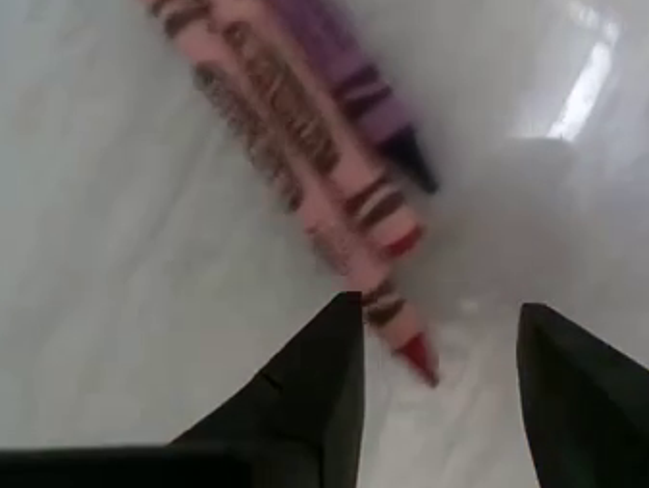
line length the red crayon @ (374, 271) to the purple crayon @ (301, 20) ... 4.5cm
camera-to-spot at (584, 191) distance ... 10.9cm
sensor-to-purple crayon @ (301, 20) distance ... 10.4cm
3D dist the spot at (328, 371) to the spot at (29, 276) ... 7.6cm
the red crayon @ (374, 271) camera depth ... 11.2cm
the spot at (18, 74) depth estimate ... 11.4cm
